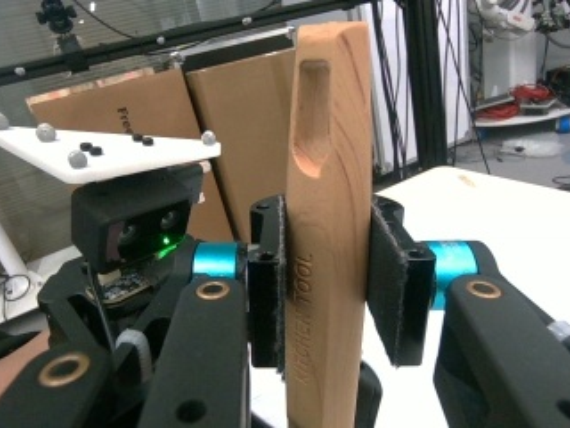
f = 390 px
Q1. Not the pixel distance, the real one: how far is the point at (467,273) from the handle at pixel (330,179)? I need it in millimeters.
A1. 34 mm

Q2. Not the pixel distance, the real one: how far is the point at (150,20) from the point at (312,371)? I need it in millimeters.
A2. 2608 mm

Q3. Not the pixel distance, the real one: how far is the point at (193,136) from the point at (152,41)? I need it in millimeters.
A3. 817 mm

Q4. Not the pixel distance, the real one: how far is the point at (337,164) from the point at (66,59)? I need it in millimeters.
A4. 1100 mm

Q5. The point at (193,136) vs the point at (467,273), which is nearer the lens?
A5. The point at (467,273)

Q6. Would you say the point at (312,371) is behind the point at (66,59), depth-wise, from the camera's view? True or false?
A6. False

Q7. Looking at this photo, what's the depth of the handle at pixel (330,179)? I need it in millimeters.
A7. 85 mm

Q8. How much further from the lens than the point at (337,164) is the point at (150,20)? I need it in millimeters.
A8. 2191 mm

